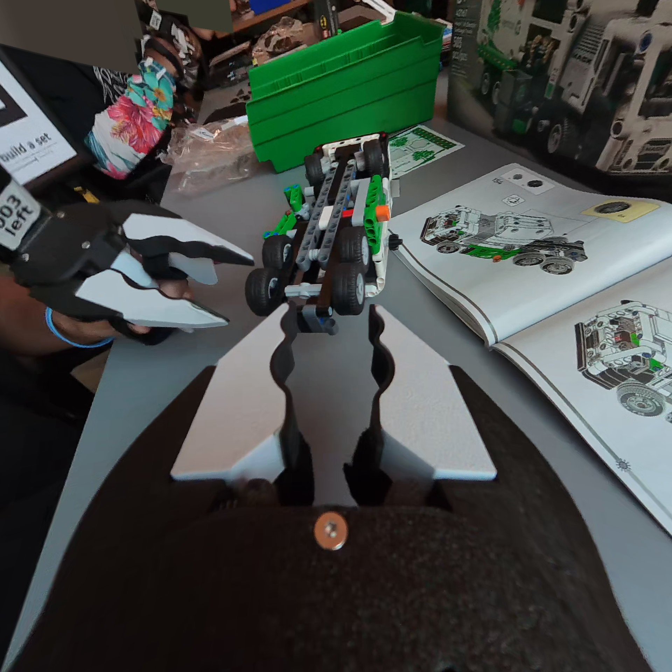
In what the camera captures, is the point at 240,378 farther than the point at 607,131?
No

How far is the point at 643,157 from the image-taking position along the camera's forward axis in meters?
0.229

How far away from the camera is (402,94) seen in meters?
0.412

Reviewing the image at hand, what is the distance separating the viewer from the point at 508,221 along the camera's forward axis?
0.896ft

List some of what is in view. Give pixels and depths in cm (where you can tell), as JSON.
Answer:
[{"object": "grey worktop", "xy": [427, 319], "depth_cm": 23.8}, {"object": "truck model", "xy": [333, 232]}]

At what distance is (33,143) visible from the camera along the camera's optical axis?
472 millimetres

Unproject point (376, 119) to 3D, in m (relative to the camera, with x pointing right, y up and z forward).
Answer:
(0.063, 0.333, 0.434)

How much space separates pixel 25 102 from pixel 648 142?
821mm

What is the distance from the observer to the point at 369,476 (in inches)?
7.09

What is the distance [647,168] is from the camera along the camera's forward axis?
0.230 meters

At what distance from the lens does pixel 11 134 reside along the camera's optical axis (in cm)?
45.0

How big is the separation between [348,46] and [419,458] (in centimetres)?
70.2

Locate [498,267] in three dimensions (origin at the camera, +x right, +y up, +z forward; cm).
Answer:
(13.3, 5.5, 23.0)

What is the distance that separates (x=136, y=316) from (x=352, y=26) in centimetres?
151.8

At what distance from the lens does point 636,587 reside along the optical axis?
5.02 inches

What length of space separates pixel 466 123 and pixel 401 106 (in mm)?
100

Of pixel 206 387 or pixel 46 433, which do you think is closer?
pixel 206 387

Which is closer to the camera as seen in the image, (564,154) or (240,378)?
(240,378)
